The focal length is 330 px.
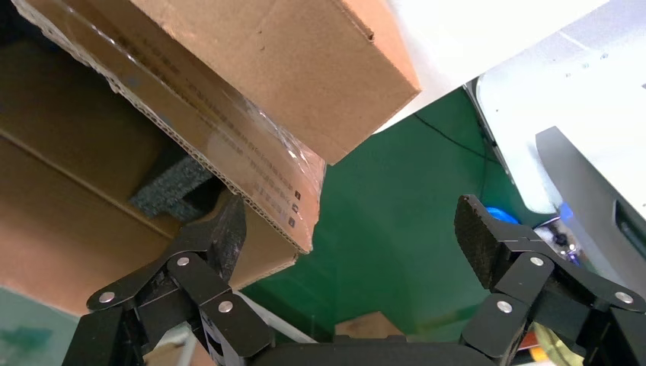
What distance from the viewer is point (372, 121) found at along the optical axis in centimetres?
14.3

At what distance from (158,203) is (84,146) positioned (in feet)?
0.522

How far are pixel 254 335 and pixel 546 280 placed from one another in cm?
8.4

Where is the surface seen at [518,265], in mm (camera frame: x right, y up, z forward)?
(60, -24, 101)

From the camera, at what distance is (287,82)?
13.3 cm

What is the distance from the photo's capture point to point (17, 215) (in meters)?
0.368

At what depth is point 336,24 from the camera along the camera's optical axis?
0.119 m

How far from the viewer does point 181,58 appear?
221 mm

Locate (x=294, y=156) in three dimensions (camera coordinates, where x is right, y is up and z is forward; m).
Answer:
(-0.027, 0.028, 0.305)

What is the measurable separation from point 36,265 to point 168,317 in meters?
0.374

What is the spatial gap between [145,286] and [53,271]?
1.232ft

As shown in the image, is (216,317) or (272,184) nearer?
(216,317)

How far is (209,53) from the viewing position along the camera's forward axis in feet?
0.413

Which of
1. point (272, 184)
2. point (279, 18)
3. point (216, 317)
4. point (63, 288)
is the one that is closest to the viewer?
point (216, 317)

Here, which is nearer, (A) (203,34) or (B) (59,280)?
(A) (203,34)

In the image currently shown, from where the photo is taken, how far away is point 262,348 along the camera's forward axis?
0.075m

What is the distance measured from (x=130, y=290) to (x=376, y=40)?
119 millimetres

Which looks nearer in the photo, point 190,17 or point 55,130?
point 190,17

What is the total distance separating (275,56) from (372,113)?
4.6 centimetres

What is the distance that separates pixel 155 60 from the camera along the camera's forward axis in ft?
0.658

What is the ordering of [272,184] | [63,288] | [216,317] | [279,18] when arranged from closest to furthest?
[216,317]
[279,18]
[272,184]
[63,288]

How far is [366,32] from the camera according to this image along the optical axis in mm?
121

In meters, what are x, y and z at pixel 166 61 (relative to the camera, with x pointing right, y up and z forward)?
(-0.099, 0.079, 0.208)
